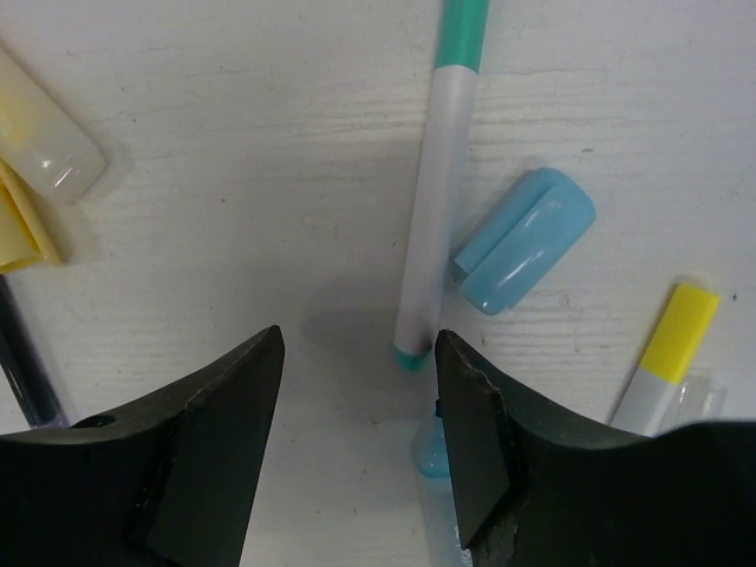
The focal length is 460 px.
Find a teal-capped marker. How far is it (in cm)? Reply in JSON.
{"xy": [463, 26], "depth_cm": 12.9}
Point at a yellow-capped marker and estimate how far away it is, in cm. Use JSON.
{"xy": [691, 307], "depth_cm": 14.5}
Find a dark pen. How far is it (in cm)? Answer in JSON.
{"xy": [38, 401], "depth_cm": 16.5}
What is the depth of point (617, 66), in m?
0.136
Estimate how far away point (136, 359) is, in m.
0.165
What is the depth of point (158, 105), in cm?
14.5
